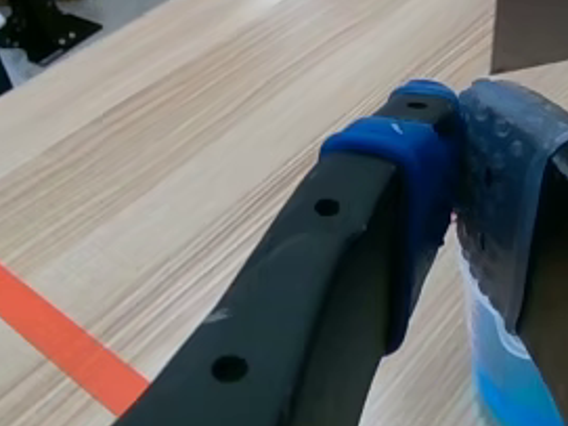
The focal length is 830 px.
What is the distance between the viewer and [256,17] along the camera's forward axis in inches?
23.77

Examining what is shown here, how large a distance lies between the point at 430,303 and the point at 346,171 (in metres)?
0.305

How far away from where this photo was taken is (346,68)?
21.52 inches

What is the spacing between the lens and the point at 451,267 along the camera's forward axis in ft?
1.336

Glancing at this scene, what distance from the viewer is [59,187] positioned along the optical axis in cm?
48.6

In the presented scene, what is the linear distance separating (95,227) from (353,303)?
387 mm

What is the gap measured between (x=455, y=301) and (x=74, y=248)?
20.0 centimetres

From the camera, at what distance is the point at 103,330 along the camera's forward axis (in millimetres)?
406

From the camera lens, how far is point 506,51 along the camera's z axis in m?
0.242

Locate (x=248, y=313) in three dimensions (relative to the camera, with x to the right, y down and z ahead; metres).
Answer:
(-0.003, 0.009, 0.076)

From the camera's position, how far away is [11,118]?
0.540 m

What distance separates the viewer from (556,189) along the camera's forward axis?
97 mm

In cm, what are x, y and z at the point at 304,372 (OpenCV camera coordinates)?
(0.2, 1.3, 7.0)

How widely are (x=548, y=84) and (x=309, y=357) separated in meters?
0.478

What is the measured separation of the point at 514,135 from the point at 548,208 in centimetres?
1.2

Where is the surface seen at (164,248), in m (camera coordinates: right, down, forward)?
(-0.061, 0.018, 0.441)

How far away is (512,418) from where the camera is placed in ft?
1.073
